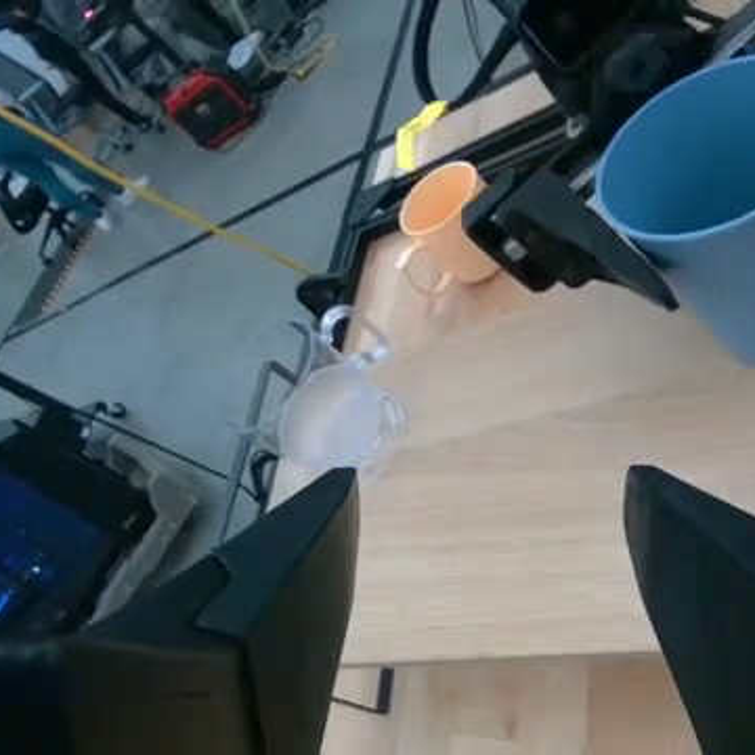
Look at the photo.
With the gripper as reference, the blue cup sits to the right.
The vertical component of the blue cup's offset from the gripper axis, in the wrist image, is four centimetres up.
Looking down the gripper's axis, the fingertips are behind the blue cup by eighteen centimetres.
